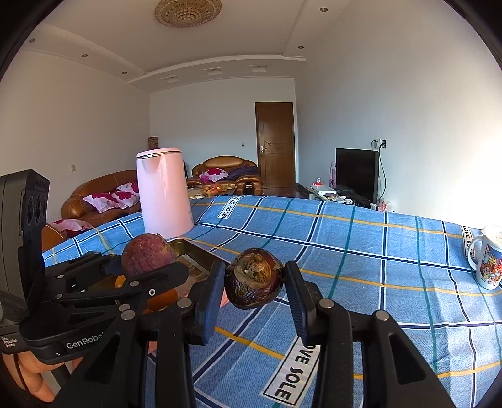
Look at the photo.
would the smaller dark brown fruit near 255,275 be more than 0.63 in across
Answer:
yes
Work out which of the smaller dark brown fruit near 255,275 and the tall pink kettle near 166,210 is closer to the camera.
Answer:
The smaller dark brown fruit, by the look of it.
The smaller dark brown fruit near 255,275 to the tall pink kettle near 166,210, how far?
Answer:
About 0.38 m.
